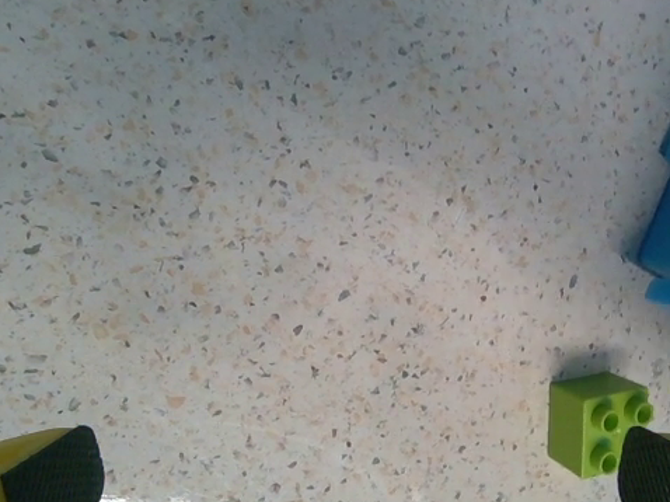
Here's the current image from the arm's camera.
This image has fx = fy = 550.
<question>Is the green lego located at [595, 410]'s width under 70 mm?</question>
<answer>yes</answer>
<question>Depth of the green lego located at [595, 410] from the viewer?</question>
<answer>200 mm</answer>
